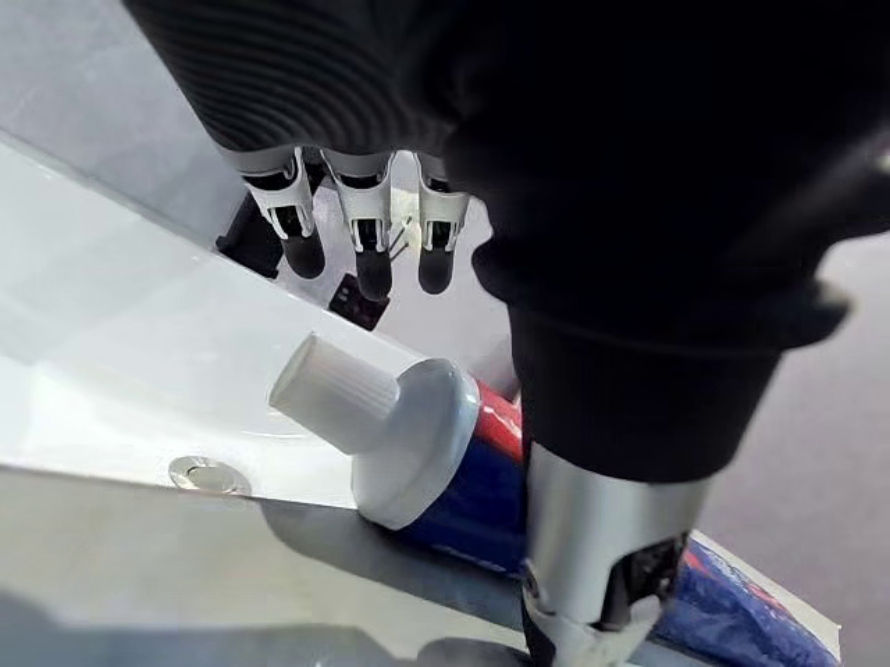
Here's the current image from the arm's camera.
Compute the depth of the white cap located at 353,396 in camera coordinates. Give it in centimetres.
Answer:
Its depth is about 11.3cm.
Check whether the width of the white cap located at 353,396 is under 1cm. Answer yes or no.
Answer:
no
